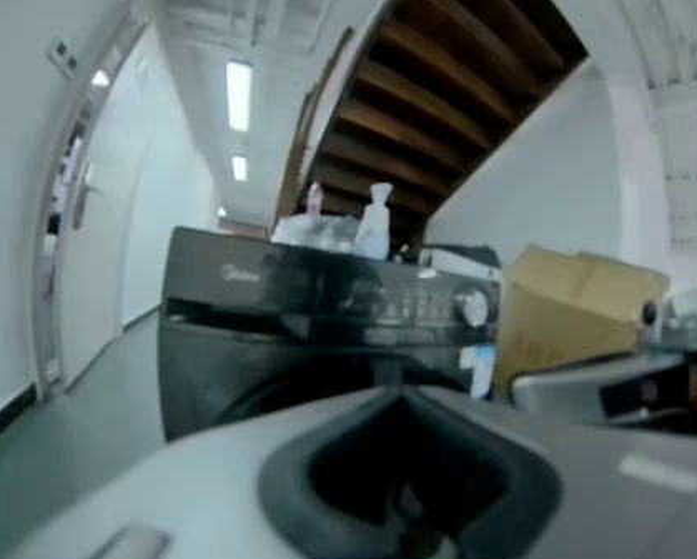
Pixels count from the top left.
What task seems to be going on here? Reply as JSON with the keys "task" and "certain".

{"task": "possibly something involving the washing machine in front of the camera, but no clear action is visible", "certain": false}

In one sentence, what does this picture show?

A wide-angle view of a white-walled indoor space, with a dark front-loading washing machine in front of a wooden staircase and a cardboard box beside it.

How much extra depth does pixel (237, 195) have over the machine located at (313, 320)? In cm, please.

About 398.2 centimetres.

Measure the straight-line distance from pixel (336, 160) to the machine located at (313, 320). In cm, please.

About 172.8 centimetres.

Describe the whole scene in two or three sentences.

A dark Midea appliance with a control dial stands in the middle, with bottles and a clear plastic bag on top of it. A brown wooden staircase rises behind it, an open cardboard box sits to its right, and a hallway with a white door and ceiling lights runs along the left. A pale surface with a dark-rimmed opening fills the bottom of the view.

